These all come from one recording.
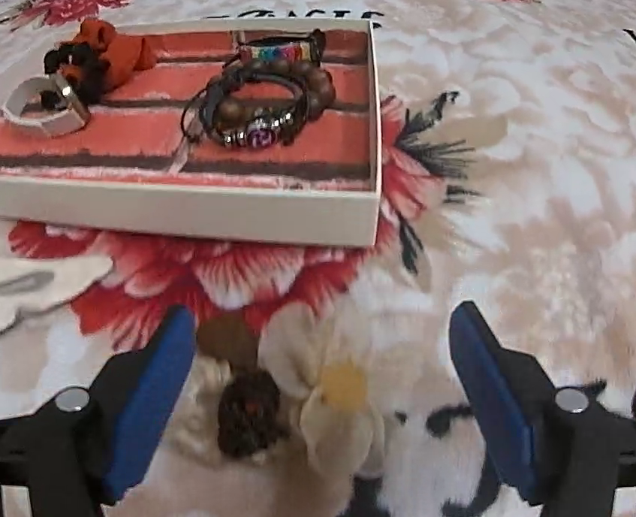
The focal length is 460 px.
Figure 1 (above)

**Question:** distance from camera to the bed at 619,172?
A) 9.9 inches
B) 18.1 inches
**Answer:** A) 9.9 inches

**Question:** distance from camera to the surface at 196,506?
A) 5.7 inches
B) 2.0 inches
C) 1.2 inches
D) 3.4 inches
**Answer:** A) 5.7 inches

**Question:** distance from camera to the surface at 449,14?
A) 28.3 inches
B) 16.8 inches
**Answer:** B) 16.8 inches

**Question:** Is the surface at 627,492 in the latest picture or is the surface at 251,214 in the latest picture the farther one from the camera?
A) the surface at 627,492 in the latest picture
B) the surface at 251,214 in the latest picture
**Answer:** B) the surface at 251,214 in the latest picture

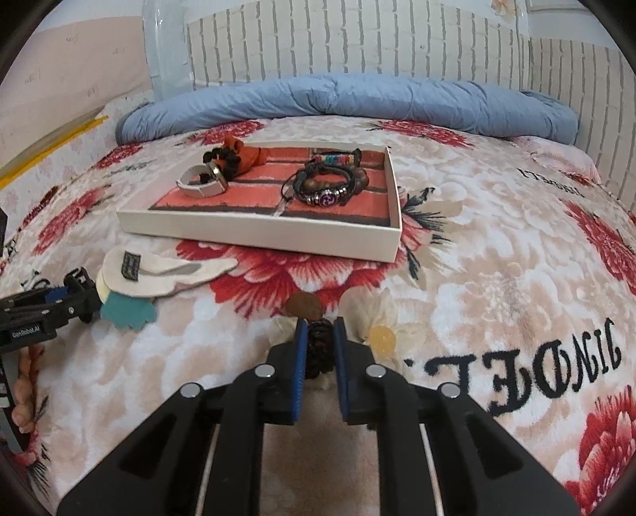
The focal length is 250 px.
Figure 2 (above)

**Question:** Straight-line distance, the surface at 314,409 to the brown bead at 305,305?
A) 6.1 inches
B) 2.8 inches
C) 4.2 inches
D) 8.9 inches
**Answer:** B) 2.8 inches

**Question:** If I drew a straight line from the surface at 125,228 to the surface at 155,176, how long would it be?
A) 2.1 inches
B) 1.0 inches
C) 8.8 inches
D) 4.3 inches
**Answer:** C) 8.8 inches

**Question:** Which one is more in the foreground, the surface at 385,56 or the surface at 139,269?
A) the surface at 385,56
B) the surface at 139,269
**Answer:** B) the surface at 139,269

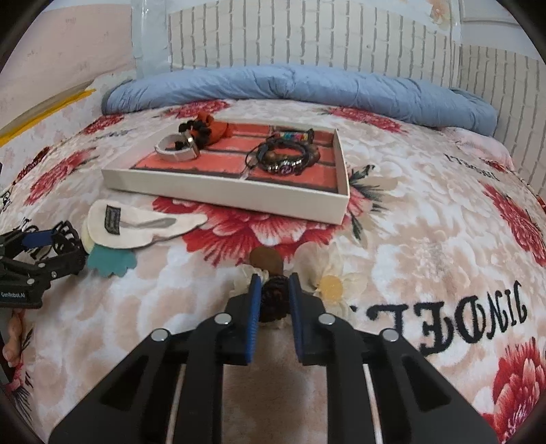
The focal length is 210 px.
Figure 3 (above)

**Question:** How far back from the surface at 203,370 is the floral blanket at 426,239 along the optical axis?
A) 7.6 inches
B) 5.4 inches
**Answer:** B) 5.4 inches

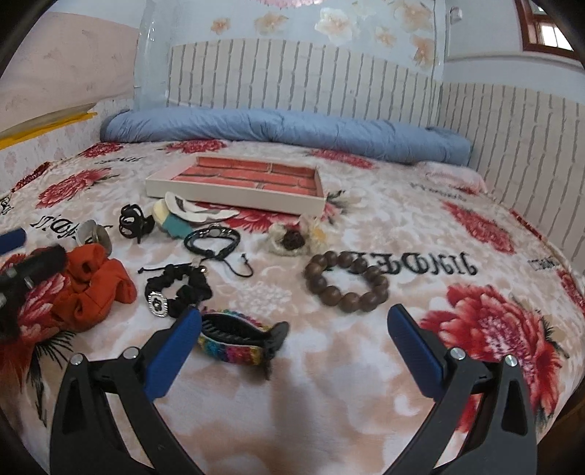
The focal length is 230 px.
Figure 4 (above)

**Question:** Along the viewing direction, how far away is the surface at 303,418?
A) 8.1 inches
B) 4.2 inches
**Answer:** B) 4.2 inches

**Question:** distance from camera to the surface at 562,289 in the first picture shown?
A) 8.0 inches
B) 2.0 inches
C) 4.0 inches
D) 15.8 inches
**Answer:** A) 8.0 inches

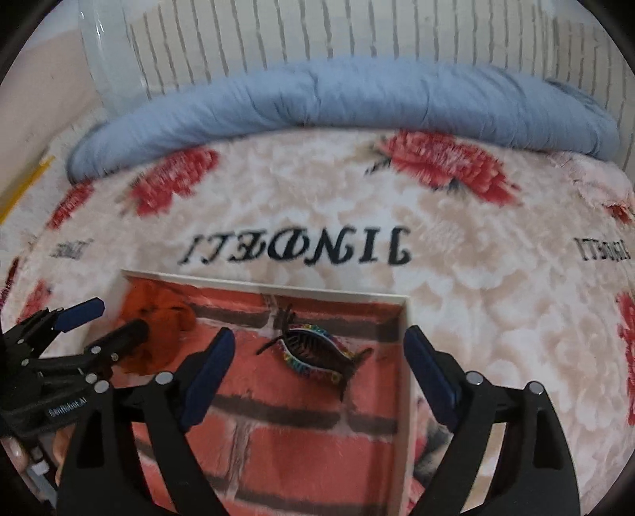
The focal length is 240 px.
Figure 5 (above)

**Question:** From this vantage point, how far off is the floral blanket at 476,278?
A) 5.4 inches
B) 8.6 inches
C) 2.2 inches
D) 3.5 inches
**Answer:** B) 8.6 inches

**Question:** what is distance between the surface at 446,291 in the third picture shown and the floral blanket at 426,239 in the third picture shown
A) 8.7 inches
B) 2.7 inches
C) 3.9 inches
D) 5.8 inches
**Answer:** B) 2.7 inches

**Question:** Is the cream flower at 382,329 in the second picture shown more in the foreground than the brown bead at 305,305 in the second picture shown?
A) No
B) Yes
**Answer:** B) Yes

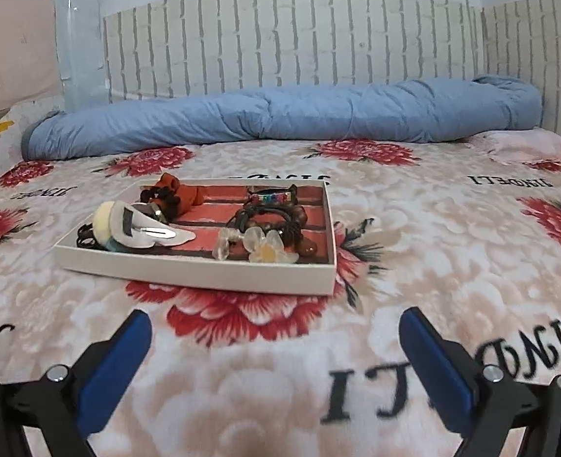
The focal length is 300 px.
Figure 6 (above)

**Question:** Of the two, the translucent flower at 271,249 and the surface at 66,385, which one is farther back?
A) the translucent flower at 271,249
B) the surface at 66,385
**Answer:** A) the translucent flower at 271,249

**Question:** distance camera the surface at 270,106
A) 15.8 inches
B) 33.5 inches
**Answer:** B) 33.5 inches

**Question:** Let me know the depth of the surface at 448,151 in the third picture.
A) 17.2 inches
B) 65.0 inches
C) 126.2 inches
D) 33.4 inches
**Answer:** A) 17.2 inches

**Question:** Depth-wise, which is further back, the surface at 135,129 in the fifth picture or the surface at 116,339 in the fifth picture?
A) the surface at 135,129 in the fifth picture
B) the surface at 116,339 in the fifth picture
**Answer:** A) the surface at 135,129 in the fifth picture

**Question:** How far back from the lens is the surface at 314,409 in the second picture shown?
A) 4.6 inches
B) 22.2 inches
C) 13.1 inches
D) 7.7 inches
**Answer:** A) 4.6 inches

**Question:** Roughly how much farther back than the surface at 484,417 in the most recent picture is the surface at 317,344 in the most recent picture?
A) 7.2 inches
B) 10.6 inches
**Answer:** A) 7.2 inches

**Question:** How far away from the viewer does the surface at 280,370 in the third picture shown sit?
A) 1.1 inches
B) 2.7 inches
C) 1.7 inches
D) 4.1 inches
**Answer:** D) 4.1 inches

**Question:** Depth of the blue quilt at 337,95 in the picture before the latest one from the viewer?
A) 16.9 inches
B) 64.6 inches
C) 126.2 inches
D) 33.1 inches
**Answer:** A) 16.9 inches

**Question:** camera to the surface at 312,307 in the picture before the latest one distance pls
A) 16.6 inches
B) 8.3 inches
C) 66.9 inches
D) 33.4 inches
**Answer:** B) 8.3 inches

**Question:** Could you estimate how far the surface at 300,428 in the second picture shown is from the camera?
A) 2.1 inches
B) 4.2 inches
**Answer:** B) 4.2 inches

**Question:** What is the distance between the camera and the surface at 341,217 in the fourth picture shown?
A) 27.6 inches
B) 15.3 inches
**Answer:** B) 15.3 inches

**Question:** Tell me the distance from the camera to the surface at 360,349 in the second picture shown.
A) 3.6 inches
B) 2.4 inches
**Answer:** A) 3.6 inches

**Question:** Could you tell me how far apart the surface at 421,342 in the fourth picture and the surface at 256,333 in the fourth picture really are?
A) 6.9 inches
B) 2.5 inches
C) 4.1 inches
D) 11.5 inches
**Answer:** C) 4.1 inches

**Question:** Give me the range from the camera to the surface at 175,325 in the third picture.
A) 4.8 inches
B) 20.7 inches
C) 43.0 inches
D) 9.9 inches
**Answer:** A) 4.8 inches

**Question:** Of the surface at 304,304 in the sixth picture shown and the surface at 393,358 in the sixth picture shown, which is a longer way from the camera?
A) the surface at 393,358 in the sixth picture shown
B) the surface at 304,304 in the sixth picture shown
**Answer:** B) the surface at 304,304 in the sixth picture shown

